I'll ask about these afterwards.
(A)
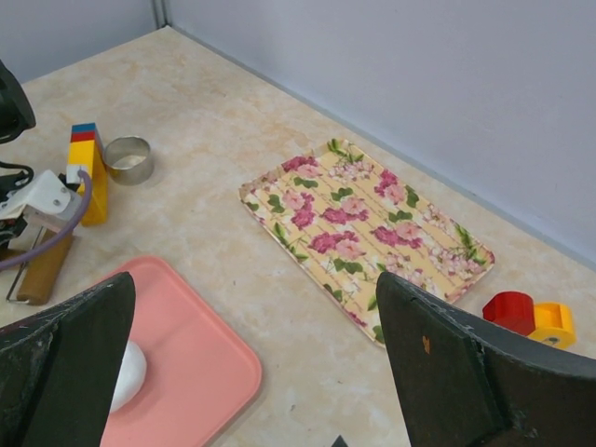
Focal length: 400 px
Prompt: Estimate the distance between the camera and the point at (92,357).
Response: 0.106 m

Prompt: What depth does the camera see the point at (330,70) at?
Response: 0.690 m

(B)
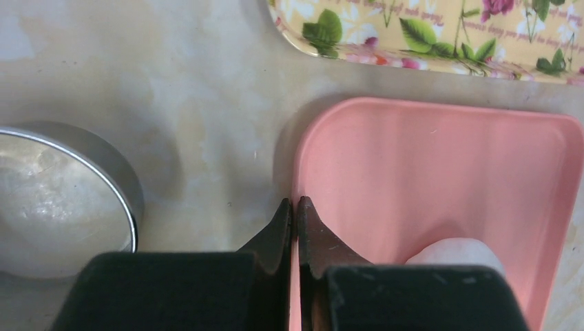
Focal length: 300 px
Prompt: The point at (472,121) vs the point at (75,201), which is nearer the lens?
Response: the point at (75,201)

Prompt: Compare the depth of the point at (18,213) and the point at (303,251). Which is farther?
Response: the point at (18,213)

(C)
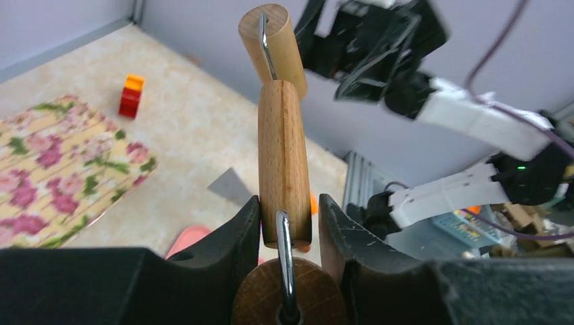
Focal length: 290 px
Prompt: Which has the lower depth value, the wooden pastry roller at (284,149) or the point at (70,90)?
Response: the wooden pastry roller at (284,149)

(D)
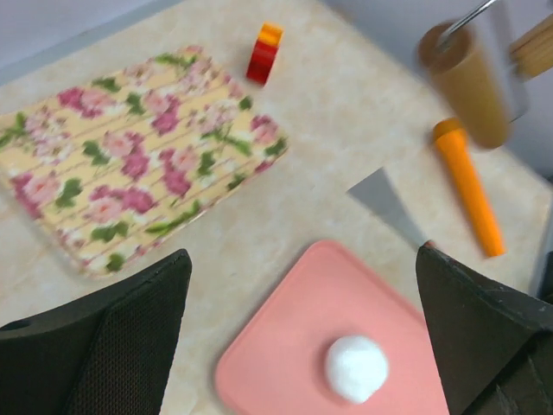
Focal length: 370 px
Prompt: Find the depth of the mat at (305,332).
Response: 0.415 m

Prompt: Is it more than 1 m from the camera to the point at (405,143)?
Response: no

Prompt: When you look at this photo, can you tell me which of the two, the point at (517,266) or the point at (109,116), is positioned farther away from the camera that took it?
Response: the point at (517,266)

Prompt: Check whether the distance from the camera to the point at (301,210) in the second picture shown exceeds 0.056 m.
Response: yes

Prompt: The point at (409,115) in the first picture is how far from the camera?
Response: 0.640 m

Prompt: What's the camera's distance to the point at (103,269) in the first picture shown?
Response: 0.478 m

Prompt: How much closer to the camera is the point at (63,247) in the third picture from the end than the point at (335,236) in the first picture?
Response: 0.417 m

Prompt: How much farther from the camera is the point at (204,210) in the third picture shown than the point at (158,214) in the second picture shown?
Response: 0.421 m

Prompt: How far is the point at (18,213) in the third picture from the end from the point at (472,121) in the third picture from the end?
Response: 0.232 m

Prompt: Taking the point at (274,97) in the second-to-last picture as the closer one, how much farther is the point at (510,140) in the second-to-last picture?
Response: 0.279 m

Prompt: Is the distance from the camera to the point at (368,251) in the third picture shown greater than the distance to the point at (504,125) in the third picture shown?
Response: no

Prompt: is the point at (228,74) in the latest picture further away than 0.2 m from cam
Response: yes

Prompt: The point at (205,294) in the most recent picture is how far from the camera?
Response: 0.407 m

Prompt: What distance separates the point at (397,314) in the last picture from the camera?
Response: 0.456 m

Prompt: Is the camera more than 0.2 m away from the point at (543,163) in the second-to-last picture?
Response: yes

